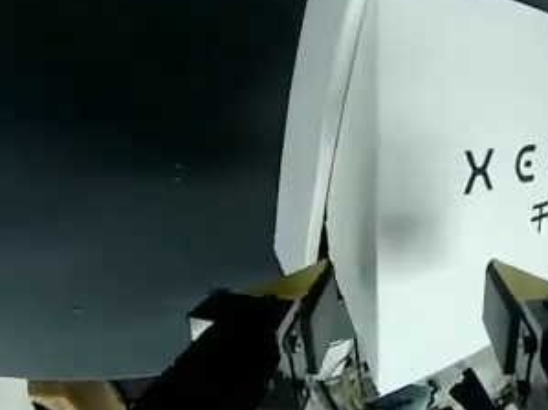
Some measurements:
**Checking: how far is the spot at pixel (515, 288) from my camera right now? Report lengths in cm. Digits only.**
8.4

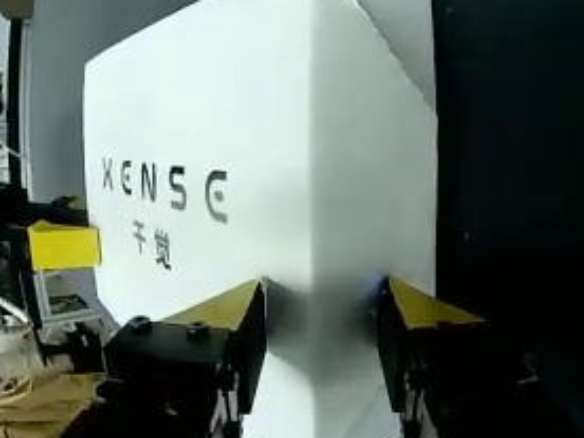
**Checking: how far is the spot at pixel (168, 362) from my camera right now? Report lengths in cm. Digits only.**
7.9

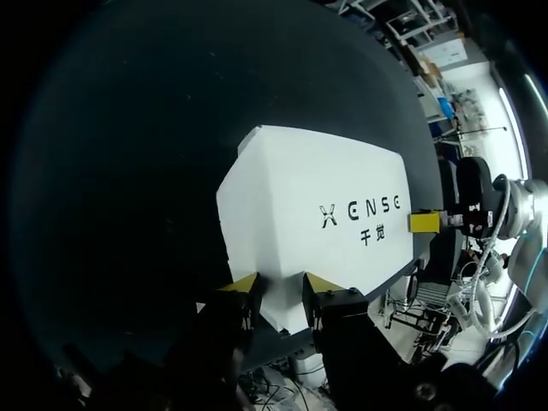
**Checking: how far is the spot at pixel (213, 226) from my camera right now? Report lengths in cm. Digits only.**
12.6

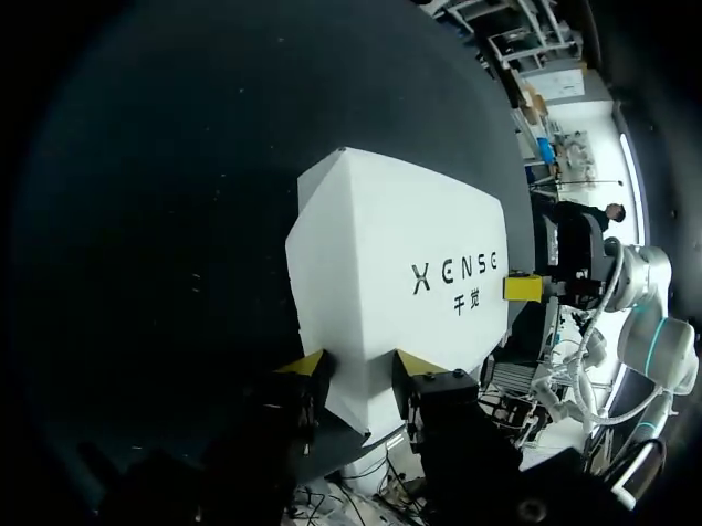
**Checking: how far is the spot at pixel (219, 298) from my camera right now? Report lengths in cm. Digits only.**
9.4

